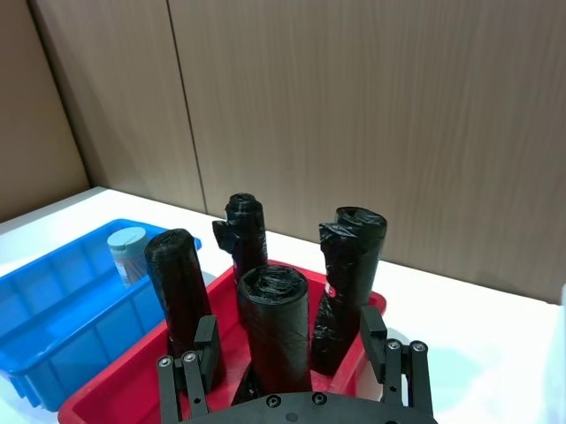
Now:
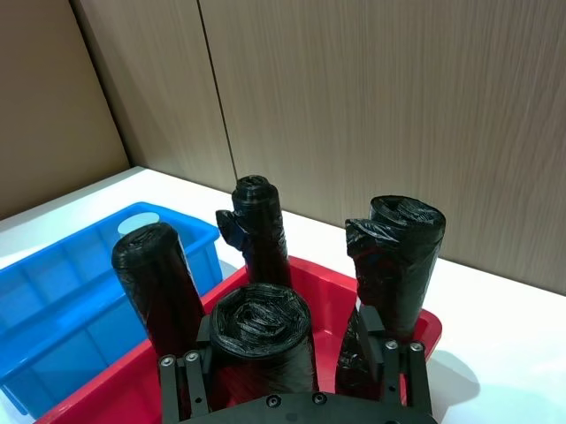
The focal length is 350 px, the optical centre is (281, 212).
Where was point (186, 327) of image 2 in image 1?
[197, 310]
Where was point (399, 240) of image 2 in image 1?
[357, 236]
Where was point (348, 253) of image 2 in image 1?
[321, 248]
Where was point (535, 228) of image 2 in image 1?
[448, 232]
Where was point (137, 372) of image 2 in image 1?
[150, 354]
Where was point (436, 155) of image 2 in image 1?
[376, 178]
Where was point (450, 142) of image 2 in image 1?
[386, 168]
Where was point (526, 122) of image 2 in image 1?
[437, 155]
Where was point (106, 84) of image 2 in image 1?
[70, 107]
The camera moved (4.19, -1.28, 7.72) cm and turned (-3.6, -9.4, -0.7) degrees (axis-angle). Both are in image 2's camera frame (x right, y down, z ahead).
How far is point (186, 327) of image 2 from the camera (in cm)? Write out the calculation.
Match in image 1: (197, 310)
Lens distortion: small
Corrected for the turn = (197, 310) rotated by (3.6, 9.4, 0.7) degrees = (256, 284)
Disparity in x = 256 - 186 = 70 px
Pixels from centre = 256 - 281 = -25 px
Depth = (focal length × move right - pixels from centre × move ahead) / disparity = (350 × 4.19 - (-25) × 7.72) / 70 = (1466.5 - (-193)) / 70 = 1659.5 / 70 = 23.7 cm
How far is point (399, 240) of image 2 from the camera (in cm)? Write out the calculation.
Match in image 1: (357, 236)
Lens distortion: small
Corrected for the turn = (357, 236) rotated by (3.6, 9.4, 0.7) degrees = (419, 216)
Disparity in y = 216 - 240 = -24 px
Pixels from centre = 216 - 212 = 4 px
Depth = (focal length × move down - pixels from centre × move ahead) / disparity = (350 × (-1.28) - 4 × 7.72) / (-24) = (-448 - 30.88) / (-24) = -478.88 / (-24) = 20.0 cm
